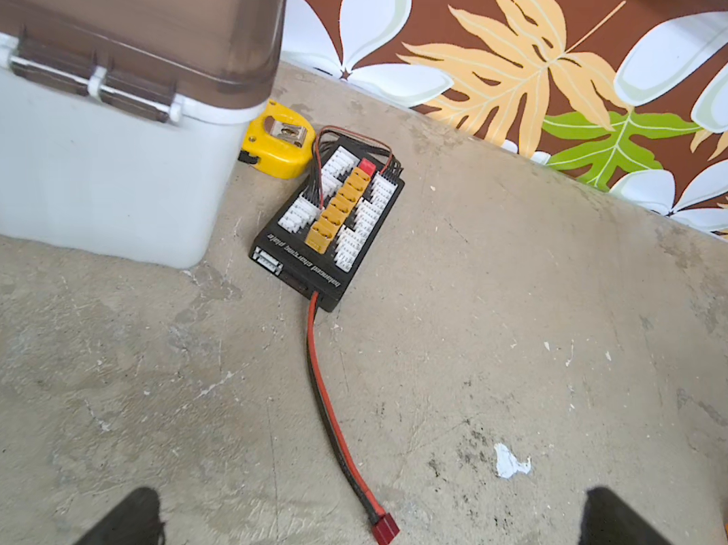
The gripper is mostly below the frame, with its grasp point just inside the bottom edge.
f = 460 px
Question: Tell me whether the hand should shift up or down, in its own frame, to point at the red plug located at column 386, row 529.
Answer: down

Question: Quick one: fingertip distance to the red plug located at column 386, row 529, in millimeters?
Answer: roughly 174 mm

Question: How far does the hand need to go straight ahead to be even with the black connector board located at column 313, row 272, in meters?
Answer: roughly 0.208 m

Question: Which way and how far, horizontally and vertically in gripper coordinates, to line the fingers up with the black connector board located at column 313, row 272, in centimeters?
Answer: 3.5 cm to the left, 5.7 cm down

